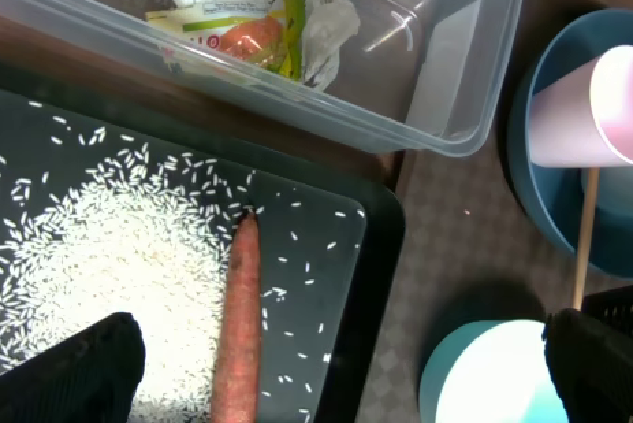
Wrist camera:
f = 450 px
<question>If you number the objects in this photo along a horizontal line so that the pink cup at pixel (x=606, y=112) gets a smaller number than the carrot at pixel (x=235, y=379), do you start counting from the right or left?</question>
<answer>Right.</answer>
<question>If you convert top-origin pixel y to y-up coordinates using y' = height - y, which has the smaller y', the carrot at pixel (x=235, y=379) or the pink cup at pixel (x=606, y=112)?</question>
<answer>The carrot.</answer>
<question>Suppose the planner mirrors the frame horizontally. Which side, left or right, holds the pink cup at pixel (x=606, y=112)?</question>
<answer>Left.</answer>
<question>From the camera's view, which way should the gripper move to reach the carrot at pixel (x=235, y=379): left or right?</question>
<answer>Left.</answer>
